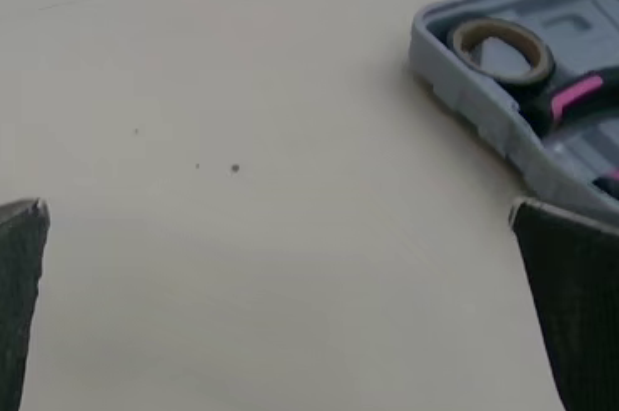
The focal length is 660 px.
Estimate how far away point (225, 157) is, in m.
0.247
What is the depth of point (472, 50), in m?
0.271
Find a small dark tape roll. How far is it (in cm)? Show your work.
Pixel: (477, 30)
Opposite edges: (457, 26), (549, 75)
Span in the image = √((549 - 457)² + (75 - 26)²) = 104 px
Real span ≈ 4.2 cm
Depth = focal length × real span / span in the image = 660 × 4.2 / 104 = 26.7 cm
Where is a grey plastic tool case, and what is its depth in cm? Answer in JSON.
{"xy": [574, 2], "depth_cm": 29.9}
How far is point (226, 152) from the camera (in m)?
0.249
